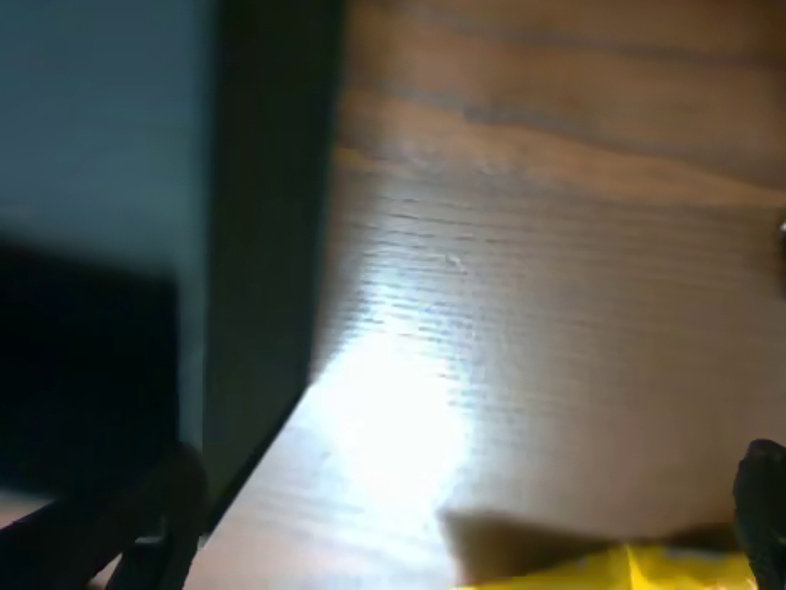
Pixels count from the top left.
The range from the camera to the dark container at 78,135 is 19.1 centimeters.
Lining the jaws up with the dark container at 78,135 requires a translation of 13.8 centimeters left and 3.9 centimeters up.
